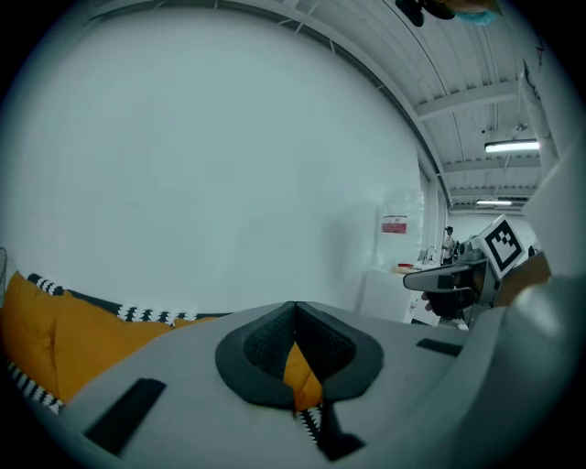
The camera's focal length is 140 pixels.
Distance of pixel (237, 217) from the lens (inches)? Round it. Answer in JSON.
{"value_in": 18}
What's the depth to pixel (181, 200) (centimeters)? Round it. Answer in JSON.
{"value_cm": 38}
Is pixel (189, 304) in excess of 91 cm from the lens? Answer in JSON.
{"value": false}
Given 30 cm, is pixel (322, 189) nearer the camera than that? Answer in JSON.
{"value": false}
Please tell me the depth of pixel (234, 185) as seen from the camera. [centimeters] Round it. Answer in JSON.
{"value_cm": 45}
